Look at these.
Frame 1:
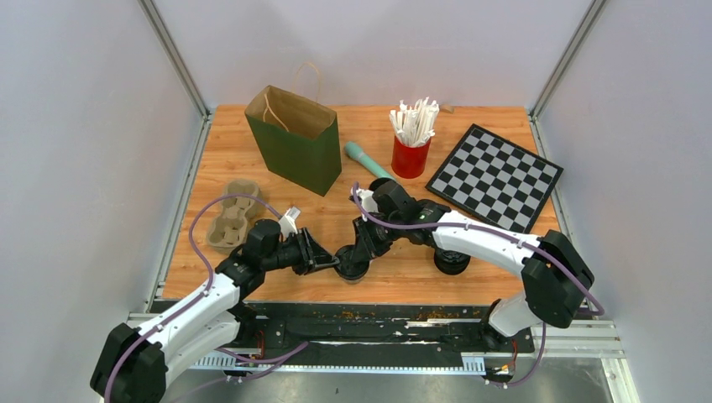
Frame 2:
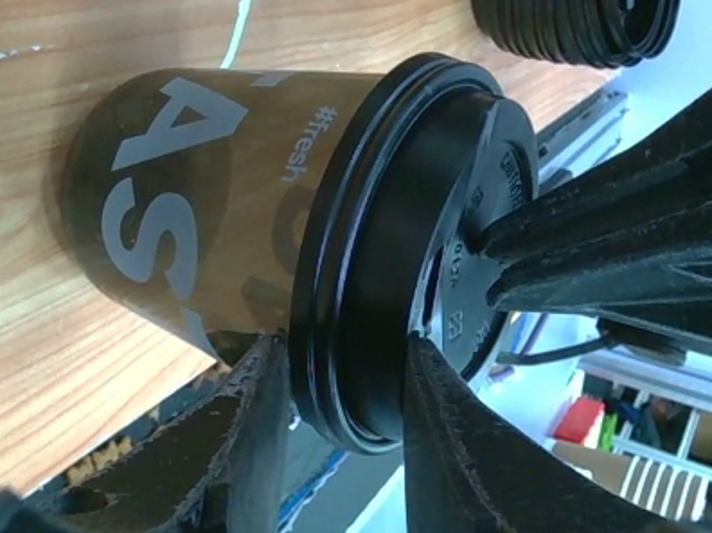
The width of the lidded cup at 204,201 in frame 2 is 7 cm.
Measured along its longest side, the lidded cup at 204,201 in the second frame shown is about 11 cm.
